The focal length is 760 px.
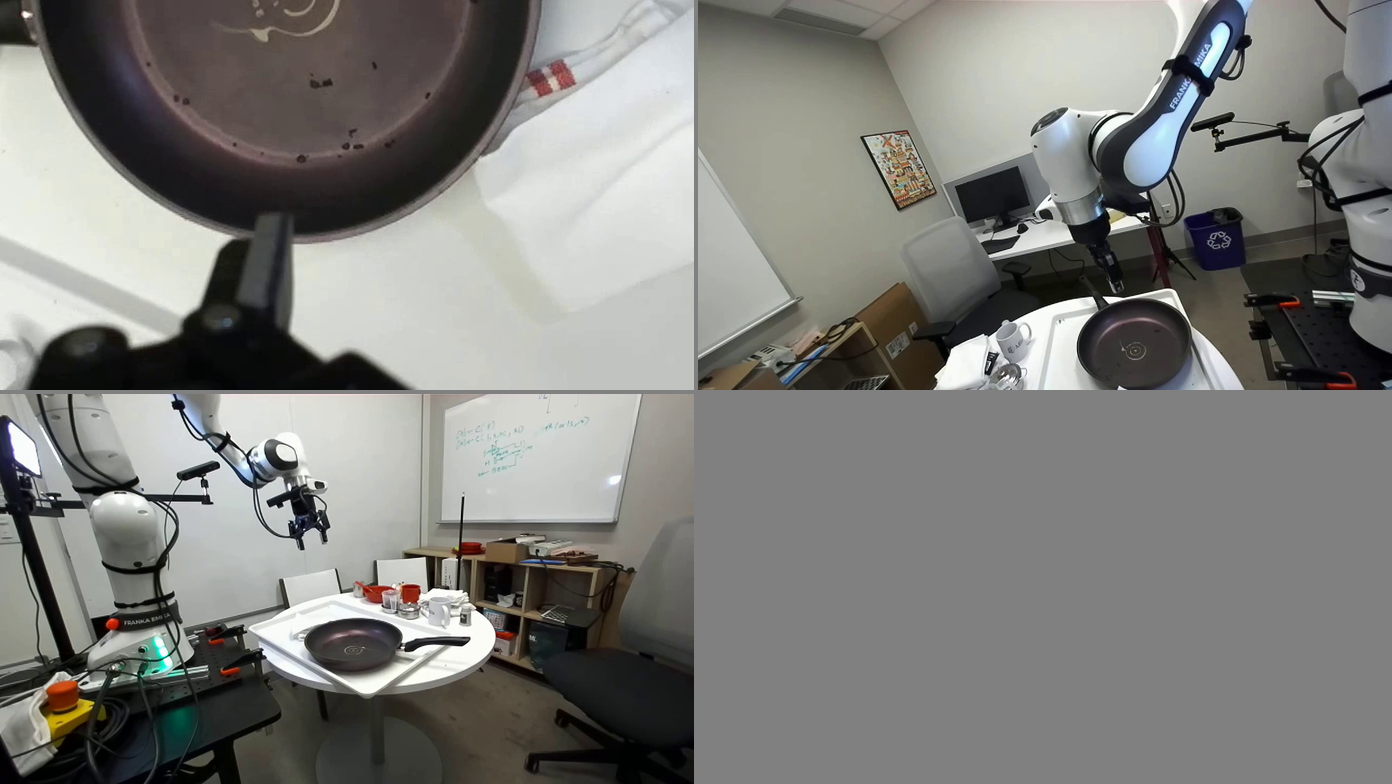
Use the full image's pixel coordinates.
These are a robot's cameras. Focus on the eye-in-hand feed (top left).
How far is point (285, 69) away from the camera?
1.680 feet

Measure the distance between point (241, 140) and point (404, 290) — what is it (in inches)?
6.26

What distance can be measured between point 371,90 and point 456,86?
5.8 cm

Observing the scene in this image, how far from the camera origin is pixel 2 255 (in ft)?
2.021

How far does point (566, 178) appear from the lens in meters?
0.474

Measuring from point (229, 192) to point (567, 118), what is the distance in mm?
229

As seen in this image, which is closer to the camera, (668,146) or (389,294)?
(668,146)

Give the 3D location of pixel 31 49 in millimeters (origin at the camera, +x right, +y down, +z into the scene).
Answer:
(-233, -107, 555)

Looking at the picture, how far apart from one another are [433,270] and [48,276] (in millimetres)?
311

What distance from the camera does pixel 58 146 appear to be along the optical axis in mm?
578

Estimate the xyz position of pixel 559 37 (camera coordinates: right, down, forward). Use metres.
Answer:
(0.132, -0.098, 0.465)

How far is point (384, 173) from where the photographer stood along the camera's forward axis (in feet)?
1.652

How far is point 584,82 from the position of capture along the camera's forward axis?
1.508ft

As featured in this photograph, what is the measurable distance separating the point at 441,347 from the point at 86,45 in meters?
0.327

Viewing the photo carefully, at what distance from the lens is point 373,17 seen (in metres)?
0.485

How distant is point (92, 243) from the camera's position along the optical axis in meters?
0.601

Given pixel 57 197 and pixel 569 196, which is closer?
pixel 569 196

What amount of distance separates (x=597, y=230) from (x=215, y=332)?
0.421 m

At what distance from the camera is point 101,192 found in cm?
58.3

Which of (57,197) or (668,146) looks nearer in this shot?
(668,146)

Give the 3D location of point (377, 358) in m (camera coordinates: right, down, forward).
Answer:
(0.023, 0.122, 0.570)
